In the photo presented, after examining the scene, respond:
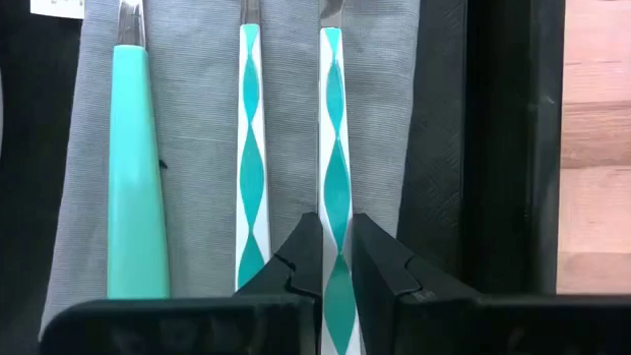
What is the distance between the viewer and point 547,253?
0.107 meters

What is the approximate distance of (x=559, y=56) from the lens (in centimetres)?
10.7

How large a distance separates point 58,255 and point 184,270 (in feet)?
0.152

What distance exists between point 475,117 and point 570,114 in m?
0.032

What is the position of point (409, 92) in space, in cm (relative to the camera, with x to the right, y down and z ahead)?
(3.5, -3.2, 12.3)

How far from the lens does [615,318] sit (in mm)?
35

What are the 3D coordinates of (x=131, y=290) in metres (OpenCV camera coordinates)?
(-0.065, 0.040, 0.115)

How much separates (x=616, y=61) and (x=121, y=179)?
0.182 m

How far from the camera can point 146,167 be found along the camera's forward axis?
0.118 meters

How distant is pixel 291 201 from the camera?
12.3 centimetres

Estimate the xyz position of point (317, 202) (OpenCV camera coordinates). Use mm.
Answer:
(1, 9, 118)

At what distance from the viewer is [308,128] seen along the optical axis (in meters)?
0.123

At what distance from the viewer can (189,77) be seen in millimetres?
121

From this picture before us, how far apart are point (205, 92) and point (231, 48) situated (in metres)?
0.019

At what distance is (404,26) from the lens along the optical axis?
0.397ft

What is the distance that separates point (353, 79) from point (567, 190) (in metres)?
0.087

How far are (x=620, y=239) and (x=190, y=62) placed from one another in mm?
170

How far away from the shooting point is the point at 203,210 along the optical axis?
121mm
